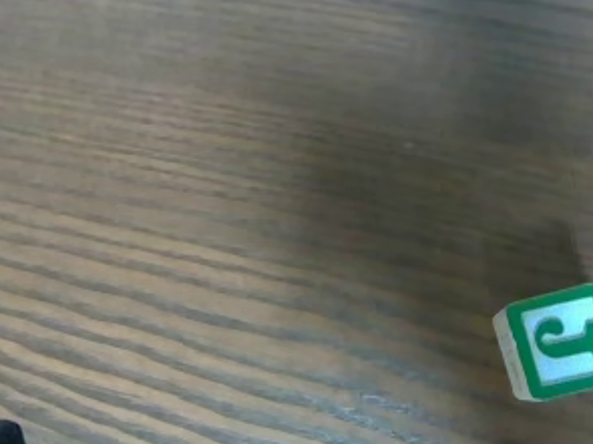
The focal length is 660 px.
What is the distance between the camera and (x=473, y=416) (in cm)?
22.0

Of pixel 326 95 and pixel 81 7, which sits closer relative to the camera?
pixel 326 95

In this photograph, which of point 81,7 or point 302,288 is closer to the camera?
point 302,288

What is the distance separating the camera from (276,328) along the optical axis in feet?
0.78

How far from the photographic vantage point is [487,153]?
24.2 cm

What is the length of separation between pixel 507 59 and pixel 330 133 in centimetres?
7.4

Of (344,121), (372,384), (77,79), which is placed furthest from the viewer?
(77,79)

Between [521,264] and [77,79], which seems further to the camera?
[77,79]

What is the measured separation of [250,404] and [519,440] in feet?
0.31

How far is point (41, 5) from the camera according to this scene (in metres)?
0.29

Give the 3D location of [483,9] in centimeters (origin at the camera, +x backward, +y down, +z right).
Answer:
(-25.6, -8.4, 7.4)

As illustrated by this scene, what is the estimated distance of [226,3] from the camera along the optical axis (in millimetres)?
275

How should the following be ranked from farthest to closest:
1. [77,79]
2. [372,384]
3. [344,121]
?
1. [77,79]
2. [344,121]
3. [372,384]

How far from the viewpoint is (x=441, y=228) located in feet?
0.78

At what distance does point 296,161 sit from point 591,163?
10.9cm

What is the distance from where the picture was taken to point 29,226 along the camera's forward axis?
26.4 cm

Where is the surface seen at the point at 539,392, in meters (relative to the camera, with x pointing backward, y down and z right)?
(-0.191, 0.051, 0.073)

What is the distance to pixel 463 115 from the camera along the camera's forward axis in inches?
9.71

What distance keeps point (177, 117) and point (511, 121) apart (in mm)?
130

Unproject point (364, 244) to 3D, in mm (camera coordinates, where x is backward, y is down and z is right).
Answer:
(-241, 8, 25)

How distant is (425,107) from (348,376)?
105 millimetres

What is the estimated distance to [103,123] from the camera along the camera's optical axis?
27.0 centimetres

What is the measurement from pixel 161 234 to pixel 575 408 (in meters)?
0.16
